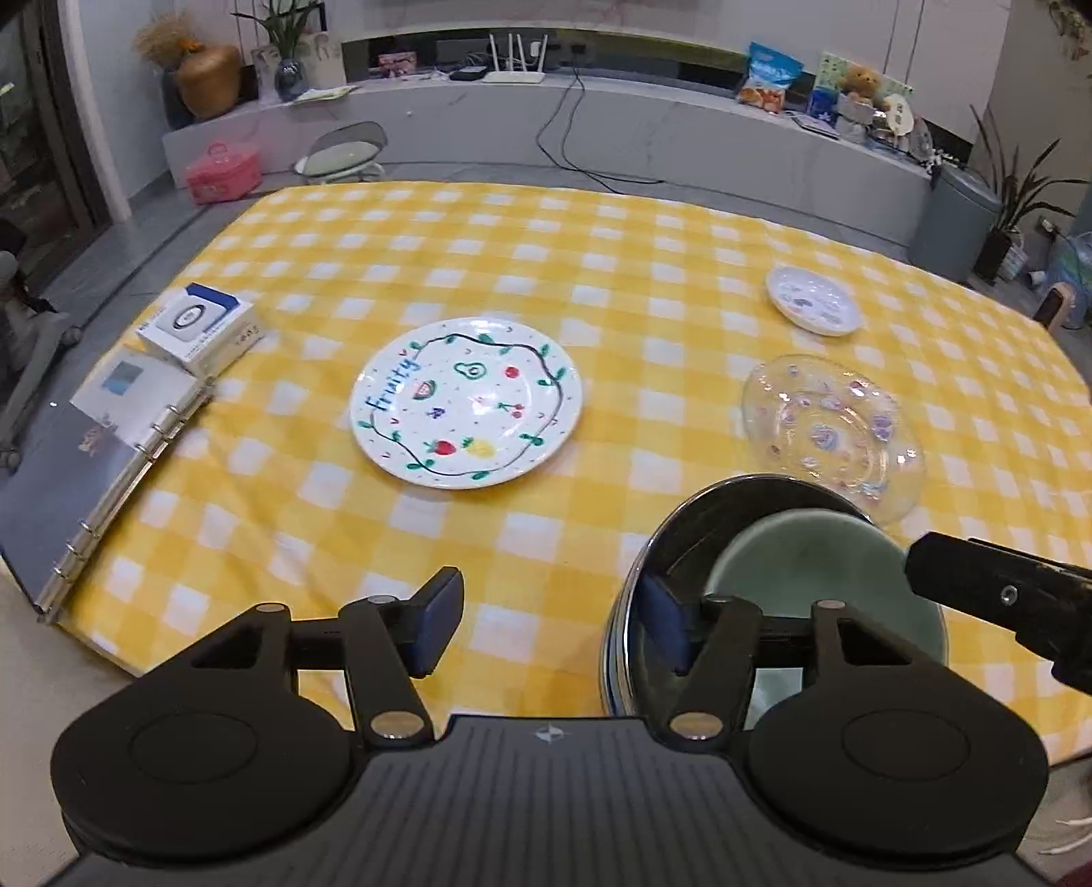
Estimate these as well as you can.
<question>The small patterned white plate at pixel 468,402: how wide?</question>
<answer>That'd be about 136 mm.</answer>
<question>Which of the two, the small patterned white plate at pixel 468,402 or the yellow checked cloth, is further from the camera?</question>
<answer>The small patterned white plate, I'd say.</answer>
